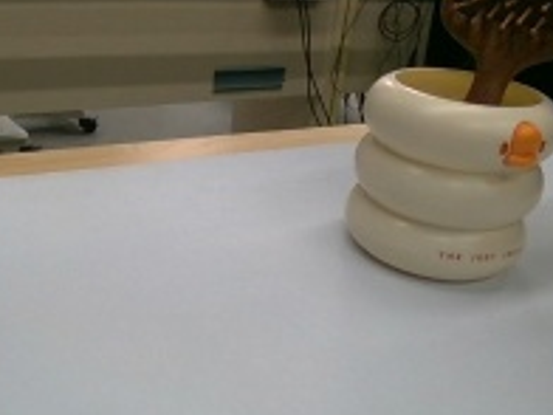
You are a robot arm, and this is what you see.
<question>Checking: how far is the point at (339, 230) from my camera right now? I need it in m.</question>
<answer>0.395 m</answer>
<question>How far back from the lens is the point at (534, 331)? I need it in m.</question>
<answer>0.321 m</answer>
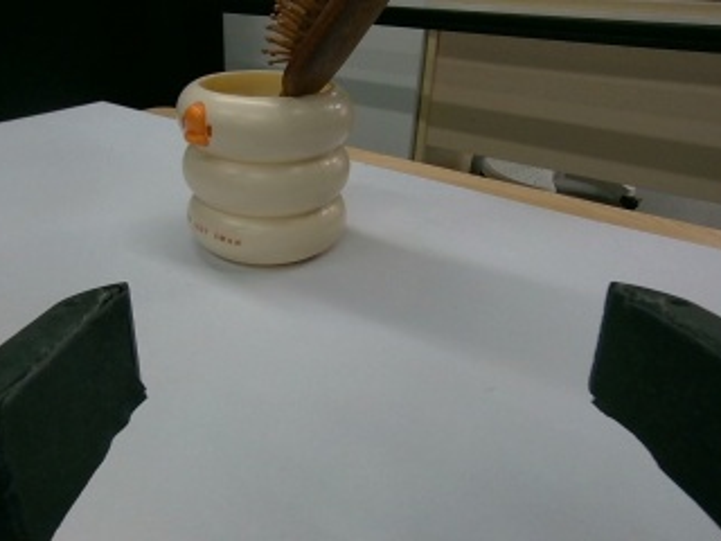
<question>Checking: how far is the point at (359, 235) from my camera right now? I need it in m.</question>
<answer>0.341 m</answer>
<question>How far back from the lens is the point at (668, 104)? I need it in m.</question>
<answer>1.201 m</answer>
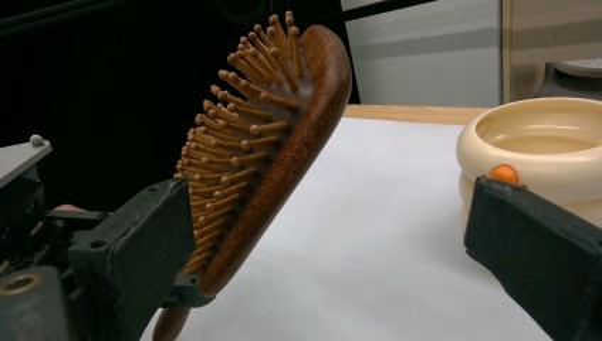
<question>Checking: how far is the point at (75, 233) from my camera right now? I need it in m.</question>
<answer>0.192 m</answer>
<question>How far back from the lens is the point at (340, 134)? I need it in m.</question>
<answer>0.522 m</answer>
